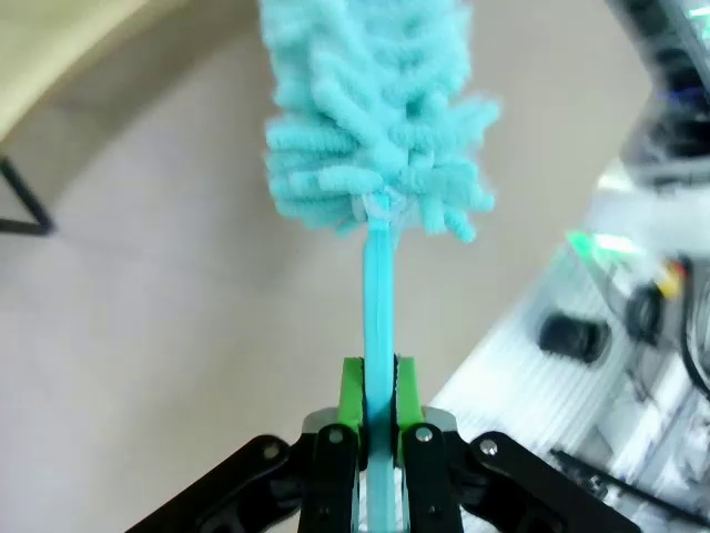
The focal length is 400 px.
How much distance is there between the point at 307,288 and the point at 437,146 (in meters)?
0.24

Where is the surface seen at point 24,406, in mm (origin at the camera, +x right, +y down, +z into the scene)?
(-304, 123, 263)

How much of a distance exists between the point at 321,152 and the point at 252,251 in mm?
220

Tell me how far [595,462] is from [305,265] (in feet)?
2.32

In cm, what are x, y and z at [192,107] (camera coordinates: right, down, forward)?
(-14.0, -14.2, 30.5)

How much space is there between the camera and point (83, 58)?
266 mm

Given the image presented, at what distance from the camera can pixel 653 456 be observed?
0.66 m

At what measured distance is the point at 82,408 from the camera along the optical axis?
285 millimetres

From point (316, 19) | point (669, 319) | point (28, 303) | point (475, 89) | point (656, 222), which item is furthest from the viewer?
point (669, 319)

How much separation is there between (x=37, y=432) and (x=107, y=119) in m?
0.29

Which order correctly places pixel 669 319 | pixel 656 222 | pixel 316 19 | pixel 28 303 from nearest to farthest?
pixel 316 19 → pixel 28 303 → pixel 656 222 → pixel 669 319

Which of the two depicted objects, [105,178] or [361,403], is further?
[105,178]

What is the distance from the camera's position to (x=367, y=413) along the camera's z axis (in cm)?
12.6

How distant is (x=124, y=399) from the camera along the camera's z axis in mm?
299

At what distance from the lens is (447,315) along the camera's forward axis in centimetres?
40.0

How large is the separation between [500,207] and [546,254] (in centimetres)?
9.0

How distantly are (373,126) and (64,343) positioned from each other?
32.0 centimetres

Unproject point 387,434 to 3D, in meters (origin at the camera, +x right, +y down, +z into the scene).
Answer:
(0.010, 0.053, 0.125)

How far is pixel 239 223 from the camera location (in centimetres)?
32.6

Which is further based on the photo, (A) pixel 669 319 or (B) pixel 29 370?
(A) pixel 669 319

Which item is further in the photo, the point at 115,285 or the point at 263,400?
the point at 263,400

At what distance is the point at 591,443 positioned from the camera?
68.3 centimetres

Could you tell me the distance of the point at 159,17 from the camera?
28.6 cm
